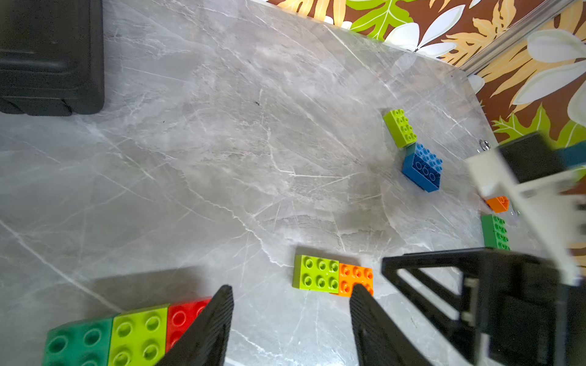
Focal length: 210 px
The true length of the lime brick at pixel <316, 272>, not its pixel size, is 5 cm.
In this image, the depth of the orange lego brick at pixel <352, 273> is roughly 24 cm.
